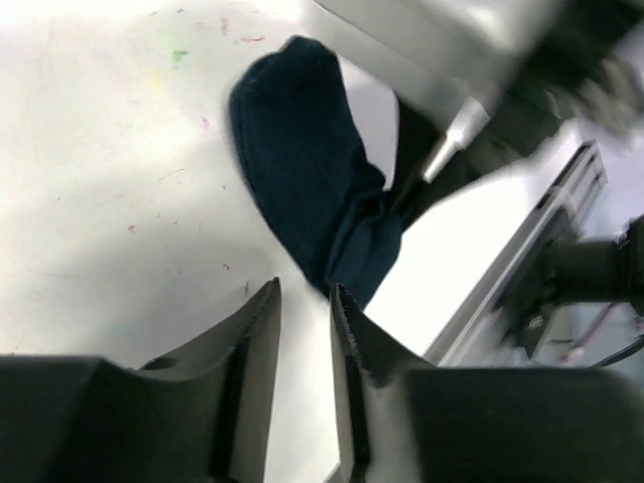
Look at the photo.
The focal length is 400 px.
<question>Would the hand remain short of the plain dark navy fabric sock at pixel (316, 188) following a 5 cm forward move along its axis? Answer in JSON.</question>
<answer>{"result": true}</answer>
